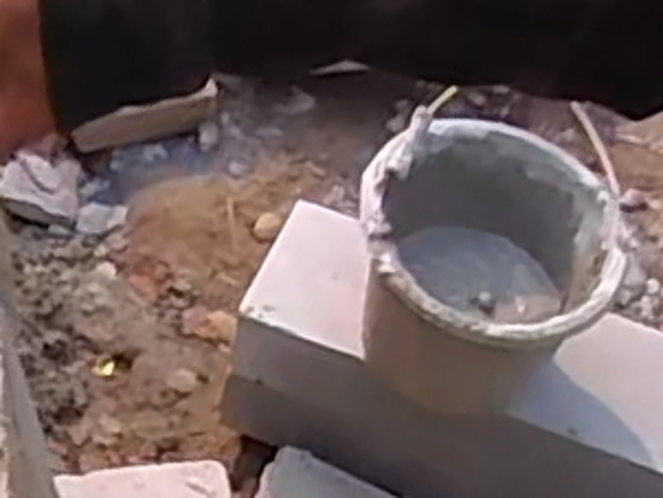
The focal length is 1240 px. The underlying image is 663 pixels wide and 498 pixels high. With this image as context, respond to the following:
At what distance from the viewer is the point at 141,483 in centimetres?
128.1

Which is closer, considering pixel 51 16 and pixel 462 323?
pixel 51 16

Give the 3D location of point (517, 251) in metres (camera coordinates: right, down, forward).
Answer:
(0.196, 0.002, 1.302)

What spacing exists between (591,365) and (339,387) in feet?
0.854

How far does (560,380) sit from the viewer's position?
4.042 ft

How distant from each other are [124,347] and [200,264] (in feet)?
0.544

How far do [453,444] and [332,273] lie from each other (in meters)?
0.219

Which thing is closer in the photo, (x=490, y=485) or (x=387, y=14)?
(x=387, y=14)

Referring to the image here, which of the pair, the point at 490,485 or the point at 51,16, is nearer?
the point at 51,16

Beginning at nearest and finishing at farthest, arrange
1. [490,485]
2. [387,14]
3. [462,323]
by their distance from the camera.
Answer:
[387,14]
[462,323]
[490,485]

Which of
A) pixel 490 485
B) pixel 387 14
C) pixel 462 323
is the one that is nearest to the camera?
pixel 387 14

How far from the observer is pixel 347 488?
4.310ft

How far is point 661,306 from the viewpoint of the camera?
63.58 inches

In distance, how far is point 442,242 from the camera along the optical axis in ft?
4.270

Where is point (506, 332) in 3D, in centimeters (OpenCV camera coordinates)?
(15.1, 7.2, 106.4)

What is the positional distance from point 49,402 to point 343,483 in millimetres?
363

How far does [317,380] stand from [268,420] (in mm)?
101

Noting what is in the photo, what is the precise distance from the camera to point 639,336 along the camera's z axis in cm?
130.2

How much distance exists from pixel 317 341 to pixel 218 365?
277mm

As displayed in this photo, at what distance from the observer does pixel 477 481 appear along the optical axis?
4.264 ft

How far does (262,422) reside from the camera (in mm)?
1355

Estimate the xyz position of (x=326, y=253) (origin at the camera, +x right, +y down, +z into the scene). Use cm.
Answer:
(-0.6, 0.5, 132.1)

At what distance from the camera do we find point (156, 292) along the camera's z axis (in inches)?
61.06
